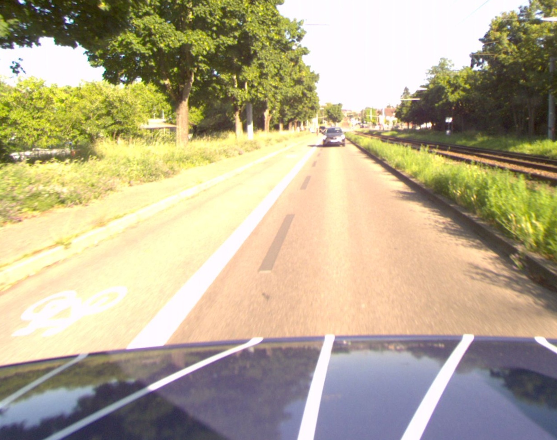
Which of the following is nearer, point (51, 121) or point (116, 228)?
point (116, 228)

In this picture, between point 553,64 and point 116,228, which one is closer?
point 116,228

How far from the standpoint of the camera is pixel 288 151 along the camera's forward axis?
97.3 feet

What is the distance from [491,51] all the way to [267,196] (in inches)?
1270

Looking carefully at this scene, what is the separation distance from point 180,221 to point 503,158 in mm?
16826

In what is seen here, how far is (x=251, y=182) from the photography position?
1335 centimetres

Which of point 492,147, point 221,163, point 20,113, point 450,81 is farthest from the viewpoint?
point 450,81

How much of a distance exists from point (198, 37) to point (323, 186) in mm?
7743

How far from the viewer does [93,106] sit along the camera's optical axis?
51092 mm

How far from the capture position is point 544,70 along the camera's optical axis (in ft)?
105

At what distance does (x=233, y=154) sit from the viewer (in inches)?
842

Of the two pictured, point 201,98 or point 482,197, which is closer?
point 482,197

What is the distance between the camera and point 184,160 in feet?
50.5

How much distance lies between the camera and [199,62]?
1707 centimetres

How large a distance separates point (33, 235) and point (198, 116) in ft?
230

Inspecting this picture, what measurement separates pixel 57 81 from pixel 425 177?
5241 cm

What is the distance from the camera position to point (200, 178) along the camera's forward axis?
13.8 meters

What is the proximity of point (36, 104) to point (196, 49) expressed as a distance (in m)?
42.8

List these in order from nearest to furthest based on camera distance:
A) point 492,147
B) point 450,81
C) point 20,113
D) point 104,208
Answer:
point 104,208 < point 492,147 < point 20,113 < point 450,81

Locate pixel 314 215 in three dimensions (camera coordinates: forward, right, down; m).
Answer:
(7.83, 0.72, -0.10)

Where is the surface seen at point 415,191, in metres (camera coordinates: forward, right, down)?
(9.70, 3.36, -0.68)

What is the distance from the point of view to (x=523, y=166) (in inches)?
578

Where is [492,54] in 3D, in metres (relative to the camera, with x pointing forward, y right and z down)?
(33.77, 19.96, -15.06)
